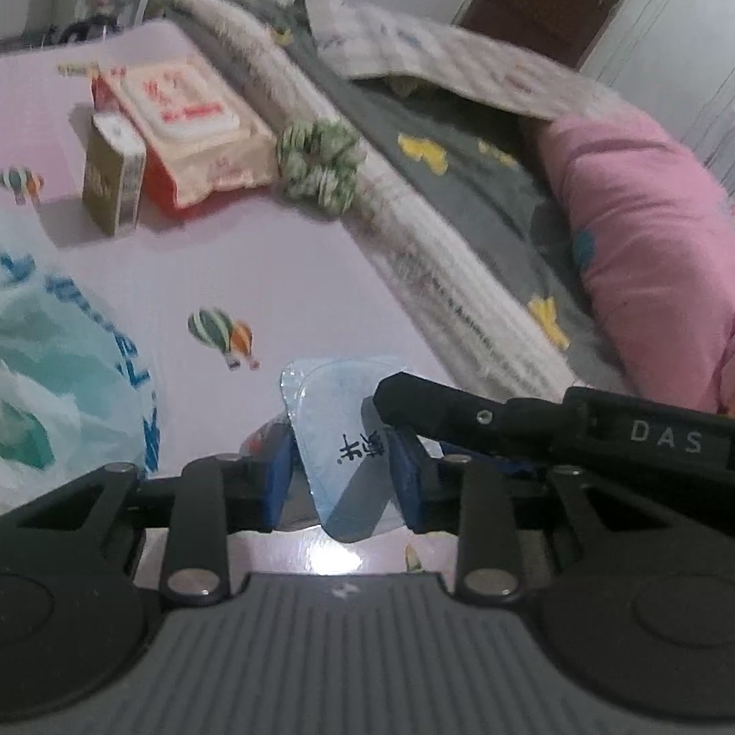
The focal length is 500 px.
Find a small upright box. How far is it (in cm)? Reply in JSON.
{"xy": [113, 181], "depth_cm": 30.3}
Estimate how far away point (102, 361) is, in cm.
17.9
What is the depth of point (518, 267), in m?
0.466
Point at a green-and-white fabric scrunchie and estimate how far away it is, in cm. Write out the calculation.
Location: (321, 163)
Edge pixels: (276, 153), (357, 172)
Size in the image = sqrt((357 - 276)**2 + (172 - 153)**2) = 83 px
Actual size ~ 7.1 cm
Distance from the camera = focal length * actual size / size in the image = 500 * 7.1 / 83 = 42.8 cm
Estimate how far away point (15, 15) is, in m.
1.201
